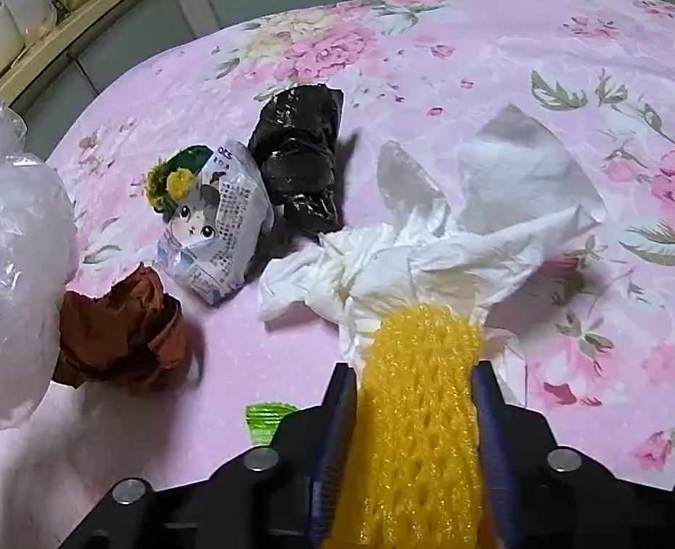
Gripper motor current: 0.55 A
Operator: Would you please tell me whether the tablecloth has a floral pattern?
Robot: Yes, it does.
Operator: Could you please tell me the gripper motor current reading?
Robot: The gripper motor current is 0.55 A.
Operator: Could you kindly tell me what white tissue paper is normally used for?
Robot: Wiping or cleaning things.
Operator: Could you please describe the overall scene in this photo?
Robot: A black gripper is holding a yellow foam net over a table covered with a pink floral tablecloth. Around it lie crumpled white tissue, a black plastic bundle, a printed wrapper, a crumpled brown item and a small green wrapper piece. Part of a translucent white plastic item is visible at the left edge.
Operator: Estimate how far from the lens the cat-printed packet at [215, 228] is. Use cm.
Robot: 19.8 cm
